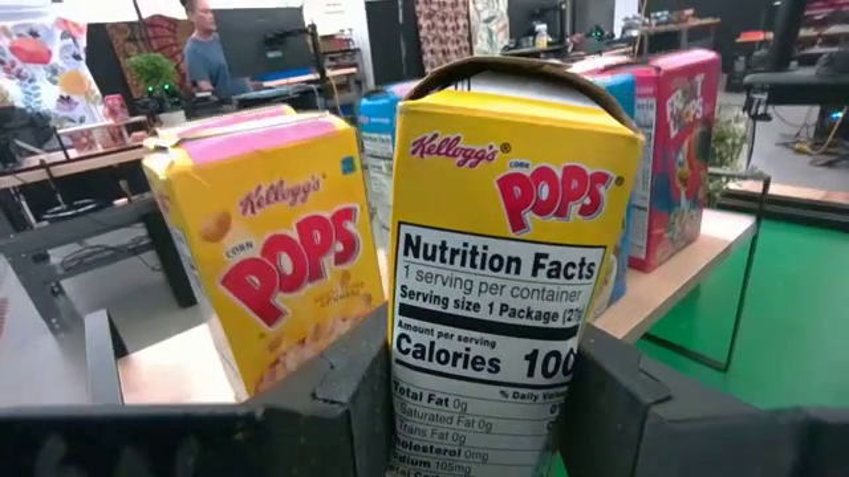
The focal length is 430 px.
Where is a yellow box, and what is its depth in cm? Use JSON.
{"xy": [255, 174], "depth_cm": 15.3}
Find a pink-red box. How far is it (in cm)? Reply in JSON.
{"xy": [679, 74], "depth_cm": 23.5}
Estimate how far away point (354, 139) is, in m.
0.177
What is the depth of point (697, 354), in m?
0.400
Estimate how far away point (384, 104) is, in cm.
24.7
